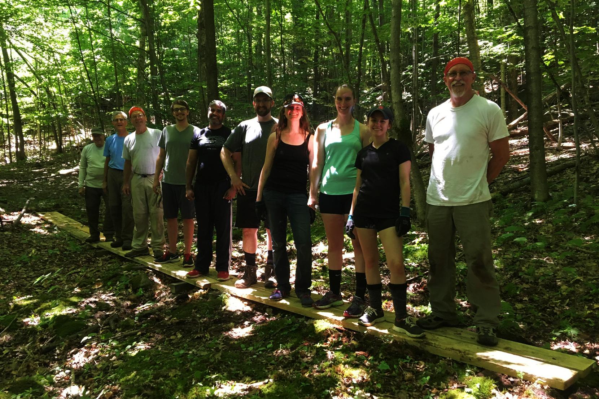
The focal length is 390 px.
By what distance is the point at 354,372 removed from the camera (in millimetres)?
3141

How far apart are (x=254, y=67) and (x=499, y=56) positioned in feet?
28.7

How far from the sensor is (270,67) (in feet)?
40.0

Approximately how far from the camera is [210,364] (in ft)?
11.6

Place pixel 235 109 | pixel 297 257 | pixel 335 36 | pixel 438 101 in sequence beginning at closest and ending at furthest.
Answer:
pixel 297 257
pixel 335 36
pixel 235 109
pixel 438 101

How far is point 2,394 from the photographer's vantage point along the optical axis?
3.38 metres

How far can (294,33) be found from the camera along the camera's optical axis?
13.2 m

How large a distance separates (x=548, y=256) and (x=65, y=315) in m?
6.25

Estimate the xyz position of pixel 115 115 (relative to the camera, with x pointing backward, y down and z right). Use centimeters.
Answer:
(-689, -149, -327)

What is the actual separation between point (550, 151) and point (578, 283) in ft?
22.9

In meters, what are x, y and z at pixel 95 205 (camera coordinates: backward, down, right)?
(-7.74, 0.12, -4.08)

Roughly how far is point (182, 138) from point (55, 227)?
5.58 meters

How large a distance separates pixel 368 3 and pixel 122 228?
21.8 ft

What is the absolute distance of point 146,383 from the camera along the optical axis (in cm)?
327

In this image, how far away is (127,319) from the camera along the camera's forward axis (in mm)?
4777

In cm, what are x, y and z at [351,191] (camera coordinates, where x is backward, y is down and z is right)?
(-384, -8, 52)

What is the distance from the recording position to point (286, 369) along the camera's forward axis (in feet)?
11.0

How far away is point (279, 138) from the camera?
13.7 ft

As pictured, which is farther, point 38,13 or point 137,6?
point 38,13

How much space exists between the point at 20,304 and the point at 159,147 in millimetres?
2917

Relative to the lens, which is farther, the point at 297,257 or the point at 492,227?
the point at 492,227

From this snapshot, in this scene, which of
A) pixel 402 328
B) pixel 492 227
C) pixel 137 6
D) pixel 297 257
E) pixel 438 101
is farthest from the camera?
pixel 438 101
